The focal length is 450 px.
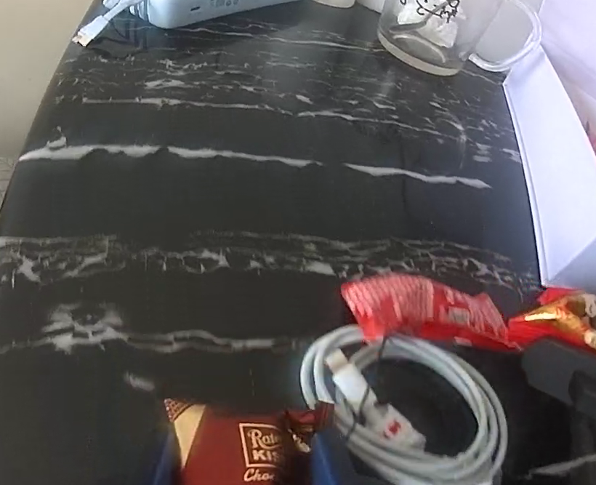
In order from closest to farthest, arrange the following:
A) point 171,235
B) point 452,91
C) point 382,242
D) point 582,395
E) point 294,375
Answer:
point 582,395 < point 294,375 < point 171,235 < point 382,242 < point 452,91

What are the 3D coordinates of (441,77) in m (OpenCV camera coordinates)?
(0.112, -0.130, 0.319)

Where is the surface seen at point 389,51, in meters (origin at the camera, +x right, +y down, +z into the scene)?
(0.072, -0.147, 0.318)

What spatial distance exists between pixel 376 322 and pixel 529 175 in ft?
0.604

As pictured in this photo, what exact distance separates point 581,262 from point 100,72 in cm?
27.5

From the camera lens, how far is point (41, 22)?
46.6cm

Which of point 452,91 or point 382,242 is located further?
point 452,91

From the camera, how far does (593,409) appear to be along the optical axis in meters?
0.109

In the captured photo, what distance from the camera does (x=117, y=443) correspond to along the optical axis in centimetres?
11.8

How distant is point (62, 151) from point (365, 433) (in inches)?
6.94

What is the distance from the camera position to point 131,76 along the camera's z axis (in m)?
0.231

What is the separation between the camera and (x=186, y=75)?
24.1cm

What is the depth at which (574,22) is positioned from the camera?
0.293 meters

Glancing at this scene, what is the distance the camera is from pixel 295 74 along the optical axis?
0.265 m

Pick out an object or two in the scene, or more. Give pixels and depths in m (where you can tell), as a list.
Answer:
- coiled white cable (405, 419)
- flat red wrapper (419, 309): 0.156 m
- brown chocolate packet (241, 470): 0.105 m

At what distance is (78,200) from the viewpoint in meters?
0.171

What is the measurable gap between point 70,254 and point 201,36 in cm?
18.8
